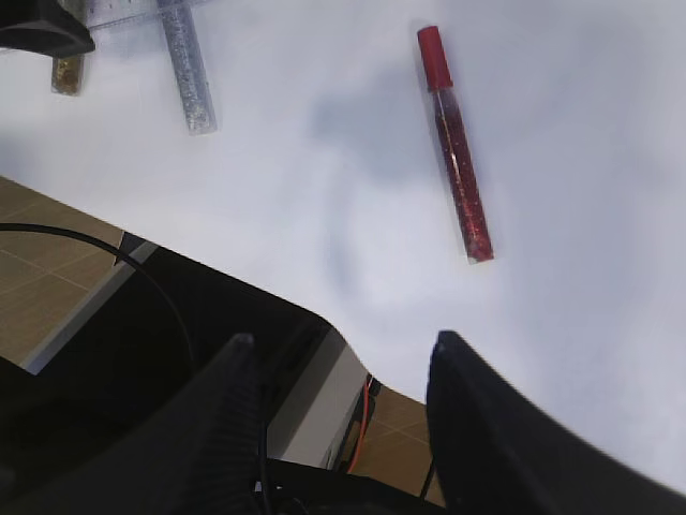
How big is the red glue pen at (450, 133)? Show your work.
Actual size: about 12.9 cm
Opposite edges: (425, 27), (481, 260)
Size in the image = sqrt((481 - 425)^2 + (260 - 27)^2) = 240 px
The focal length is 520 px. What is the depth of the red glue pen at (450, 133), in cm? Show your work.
Distance from the camera = focal length * actual size / size in the image = 520 * 12.9 / 240 = 27.9 cm
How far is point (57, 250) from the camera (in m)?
1.310
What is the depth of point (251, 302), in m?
0.623
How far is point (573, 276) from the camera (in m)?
0.295
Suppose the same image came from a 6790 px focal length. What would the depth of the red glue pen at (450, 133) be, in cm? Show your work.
Distance from the camera = focal length * actual size / size in the image = 6790 * 12.9 / 240 = 365.0 cm
